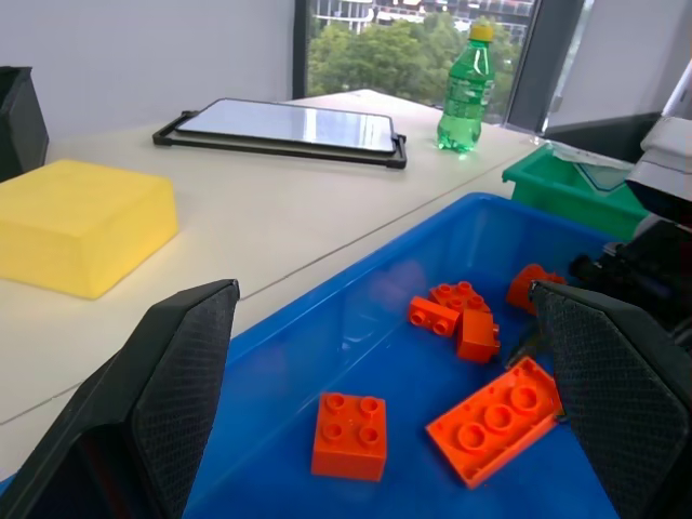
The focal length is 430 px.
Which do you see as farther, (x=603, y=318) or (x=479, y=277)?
(x=479, y=277)

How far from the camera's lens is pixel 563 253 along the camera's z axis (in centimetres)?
29.9

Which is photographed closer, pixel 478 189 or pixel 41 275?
pixel 41 275

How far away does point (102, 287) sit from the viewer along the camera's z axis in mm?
276

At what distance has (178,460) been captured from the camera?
6.8cm

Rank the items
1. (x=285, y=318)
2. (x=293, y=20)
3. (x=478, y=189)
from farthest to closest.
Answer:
(x=293, y=20)
(x=478, y=189)
(x=285, y=318)

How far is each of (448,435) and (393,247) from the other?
103 millimetres

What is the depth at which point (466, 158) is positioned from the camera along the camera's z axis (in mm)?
593

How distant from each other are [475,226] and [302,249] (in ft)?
0.45

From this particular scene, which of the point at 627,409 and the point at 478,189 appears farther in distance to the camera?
the point at 478,189

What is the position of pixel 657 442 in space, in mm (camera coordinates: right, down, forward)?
(46, 26, 62)

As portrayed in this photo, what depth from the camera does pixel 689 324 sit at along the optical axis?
0.614 ft

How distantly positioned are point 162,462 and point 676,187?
7.40 inches

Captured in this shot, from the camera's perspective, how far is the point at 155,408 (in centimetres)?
6.2

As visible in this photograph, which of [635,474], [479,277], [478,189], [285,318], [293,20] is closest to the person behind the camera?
[635,474]

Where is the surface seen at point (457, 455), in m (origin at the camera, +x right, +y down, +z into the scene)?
(0.050, 0.086, 0.188)

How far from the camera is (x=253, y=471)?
184 millimetres

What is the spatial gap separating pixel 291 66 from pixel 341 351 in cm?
94.4

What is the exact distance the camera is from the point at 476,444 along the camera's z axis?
191 millimetres

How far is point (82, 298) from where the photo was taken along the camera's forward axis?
0.27 metres

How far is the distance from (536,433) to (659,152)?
0.13 metres

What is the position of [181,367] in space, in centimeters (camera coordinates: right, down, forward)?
(-2.7, 1.7, 7.0)

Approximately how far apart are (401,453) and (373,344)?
69mm
